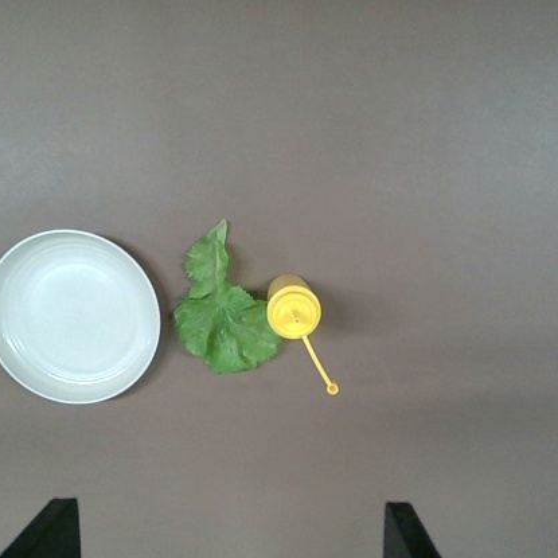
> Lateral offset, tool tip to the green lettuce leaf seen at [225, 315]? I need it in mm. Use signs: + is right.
-37
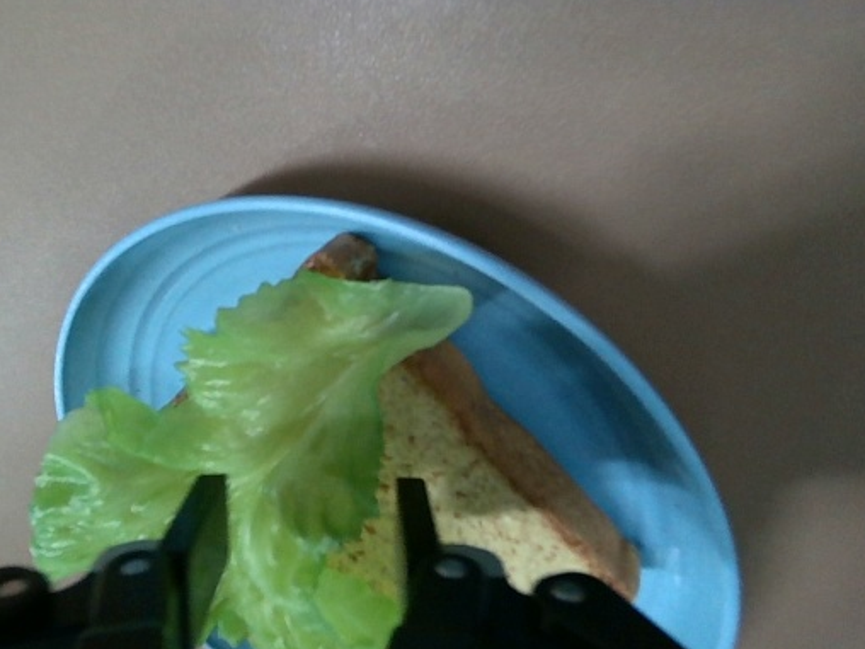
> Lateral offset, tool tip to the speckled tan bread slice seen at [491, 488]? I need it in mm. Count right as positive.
45
